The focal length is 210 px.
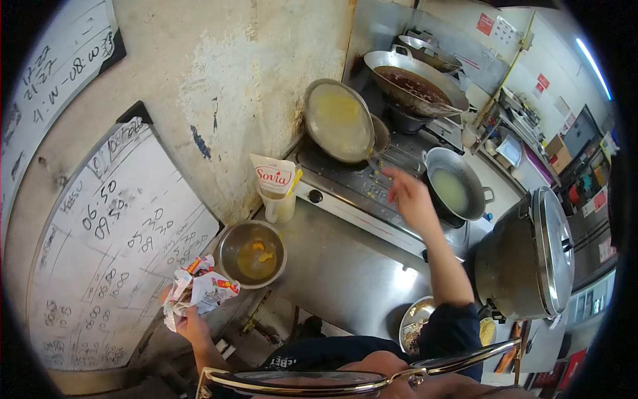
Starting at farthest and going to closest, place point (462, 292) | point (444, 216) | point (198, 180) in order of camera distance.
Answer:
point (444, 216) → point (198, 180) → point (462, 292)

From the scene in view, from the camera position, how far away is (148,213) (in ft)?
0.837

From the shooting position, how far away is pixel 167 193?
0.917 feet

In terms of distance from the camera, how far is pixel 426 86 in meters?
0.815

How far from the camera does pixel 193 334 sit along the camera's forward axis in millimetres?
241

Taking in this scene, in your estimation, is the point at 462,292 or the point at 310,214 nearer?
the point at 462,292

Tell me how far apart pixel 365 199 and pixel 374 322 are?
1.298 feet

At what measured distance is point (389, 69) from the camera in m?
0.850

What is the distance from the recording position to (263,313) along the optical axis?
112.3 cm

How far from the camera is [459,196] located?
55.6 cm

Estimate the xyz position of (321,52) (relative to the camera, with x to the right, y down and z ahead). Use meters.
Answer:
(0.030, -0.434, 0.486)

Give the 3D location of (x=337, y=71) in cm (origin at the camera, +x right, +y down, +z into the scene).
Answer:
(9.6, -48.4, 65.2)

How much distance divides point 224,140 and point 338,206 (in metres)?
0.412

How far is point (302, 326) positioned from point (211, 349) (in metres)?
1.031

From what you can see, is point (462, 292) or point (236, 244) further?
point (236, 244)

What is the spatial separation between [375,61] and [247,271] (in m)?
1.057

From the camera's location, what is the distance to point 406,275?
0.610 meters

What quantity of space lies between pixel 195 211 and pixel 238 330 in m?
1.076

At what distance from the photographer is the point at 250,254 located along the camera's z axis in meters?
0.610

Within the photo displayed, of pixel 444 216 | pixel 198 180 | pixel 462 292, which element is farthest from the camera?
pixel 444 216

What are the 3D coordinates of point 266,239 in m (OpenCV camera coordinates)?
(-0.142, 0.122, 0.635)

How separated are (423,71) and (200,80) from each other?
1.156 metres
